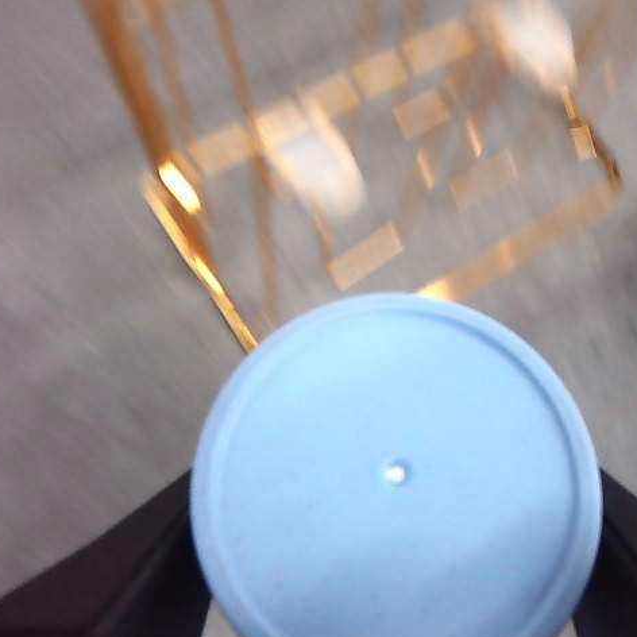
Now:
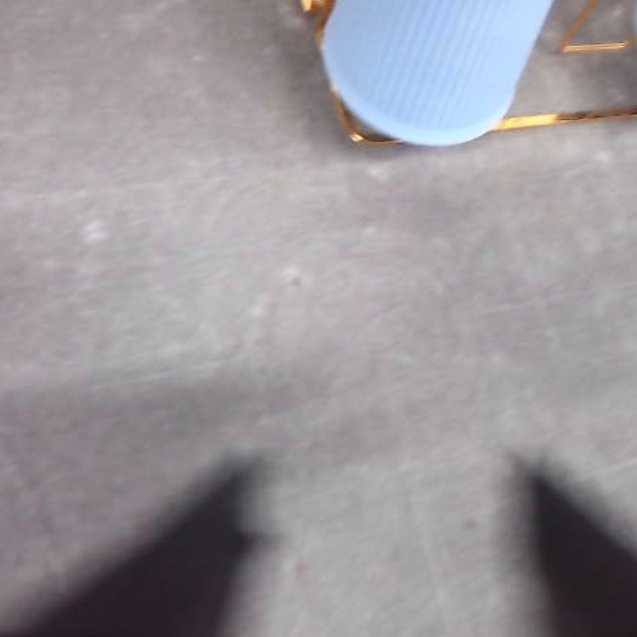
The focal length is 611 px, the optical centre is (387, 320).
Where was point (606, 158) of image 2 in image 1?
[534, 297]
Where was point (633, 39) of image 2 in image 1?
[525, 150]
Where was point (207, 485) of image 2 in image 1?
on the gripper
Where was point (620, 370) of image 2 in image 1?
hidden
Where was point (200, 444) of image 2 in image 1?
out of view
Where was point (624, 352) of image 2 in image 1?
hidden
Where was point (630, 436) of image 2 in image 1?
out of view
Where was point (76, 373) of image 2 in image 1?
out of view
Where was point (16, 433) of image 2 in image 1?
out of view
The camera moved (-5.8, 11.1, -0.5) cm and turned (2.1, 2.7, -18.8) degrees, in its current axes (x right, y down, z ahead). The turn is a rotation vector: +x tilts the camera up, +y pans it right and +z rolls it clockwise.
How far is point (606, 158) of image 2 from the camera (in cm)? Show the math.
Match in image 1: (534, 297)
Lens distortion: small
With the camera's turn undone = (534, 297) rotated by (-2.1, -2.7, 18.8) degrees = (500, 363)
Parallax in y = 363 - 158 = 205 px
Pixels from centre = 363 - 320 = 43 px
Depth = (focal length · move down - pixels from centre · move ahead) / parallax = (611 · 11.1 - 43 · (-0.5)) / 205 = (6782.1 - (-21.5)) / 205 = 6803.6 / 205 = 33.2 cm
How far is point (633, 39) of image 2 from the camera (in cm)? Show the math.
Match in image 1: (525, 150)
Lens distortion: small
With the camera's turn undone = (525, 150) rotated by (-2.1, -2.7, 18.8) degrees = (537, 223)
Parallax in y = 223 - 39 = 184 px
Pixels from centre = 223 - 320 = -97 px
Depth = (focal length · move down - pixels from centre · move ahead) / parallax = (611 · 11.1 - (-97) · (-0.5)) / 184 = (6782.1 - 48.5) / 184 = 6733.6 / 184 = 36.6 cm
